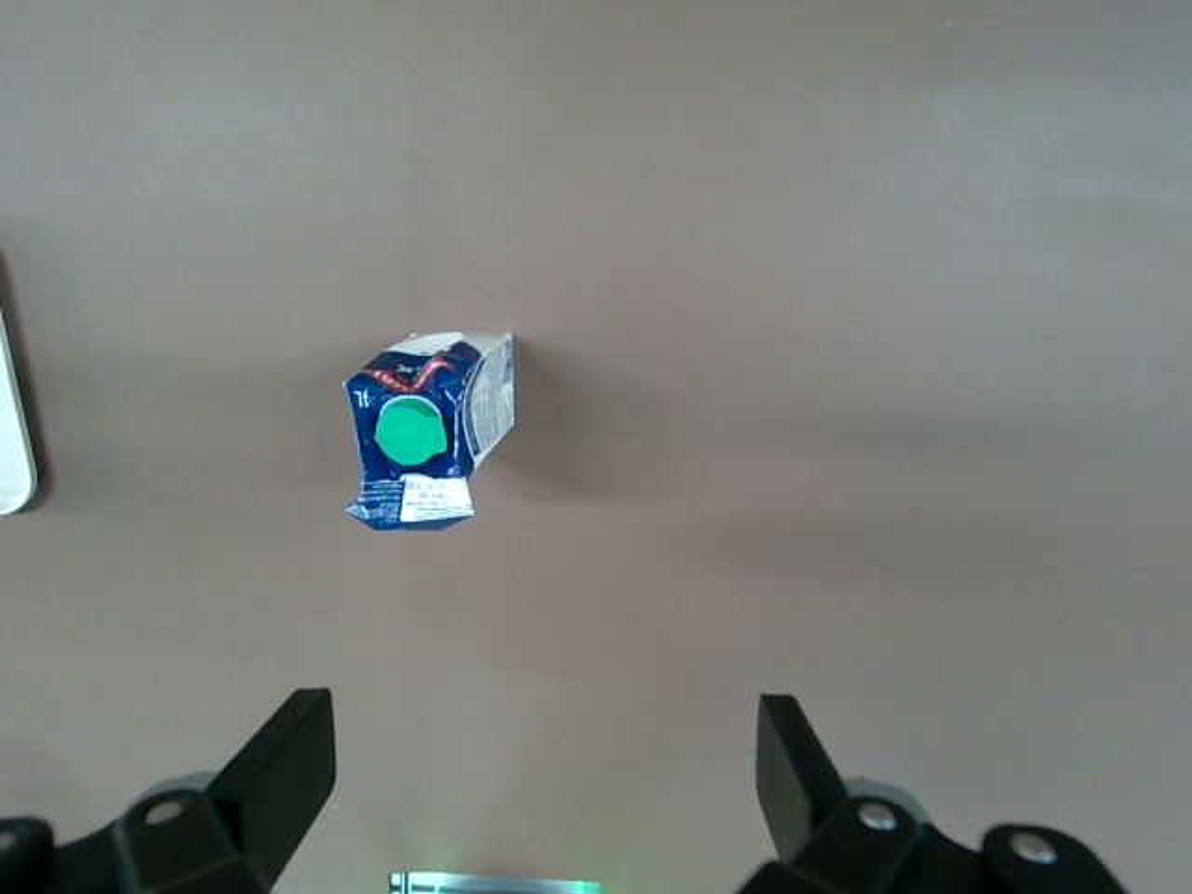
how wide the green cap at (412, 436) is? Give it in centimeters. 3.5
